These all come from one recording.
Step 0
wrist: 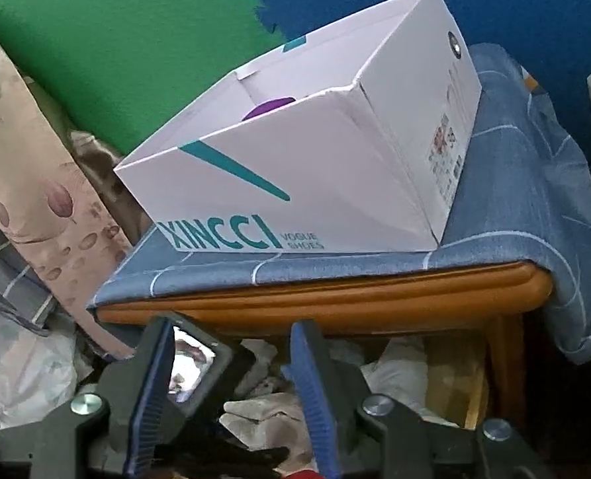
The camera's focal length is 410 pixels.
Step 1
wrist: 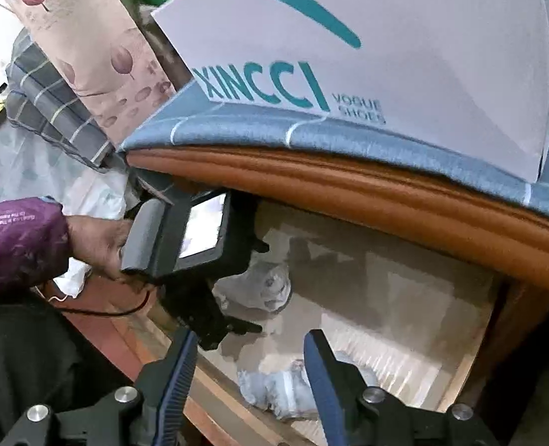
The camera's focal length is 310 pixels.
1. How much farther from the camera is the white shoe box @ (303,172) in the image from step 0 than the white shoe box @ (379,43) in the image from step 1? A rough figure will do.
14 centimetres
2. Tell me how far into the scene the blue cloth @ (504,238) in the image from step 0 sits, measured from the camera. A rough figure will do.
around 21 centimetres
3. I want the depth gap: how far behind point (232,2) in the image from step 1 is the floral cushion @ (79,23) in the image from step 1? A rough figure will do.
around 40 centimetres
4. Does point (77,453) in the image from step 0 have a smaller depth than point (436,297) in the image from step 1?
yes
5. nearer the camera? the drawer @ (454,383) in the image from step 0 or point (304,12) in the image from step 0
the drawer @ (454,383) in the image from step 0
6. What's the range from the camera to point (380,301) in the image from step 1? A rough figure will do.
around 32 centimetres
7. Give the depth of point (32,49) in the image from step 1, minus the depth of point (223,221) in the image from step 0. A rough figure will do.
39 centimetres
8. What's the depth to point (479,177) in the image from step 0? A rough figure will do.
around 26 centimetres
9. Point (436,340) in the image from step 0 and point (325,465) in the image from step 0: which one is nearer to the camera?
point (325,465) in the image from step 0
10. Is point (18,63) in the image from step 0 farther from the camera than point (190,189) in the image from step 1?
yes
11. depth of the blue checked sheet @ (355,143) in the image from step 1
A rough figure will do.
around 14 centimetres
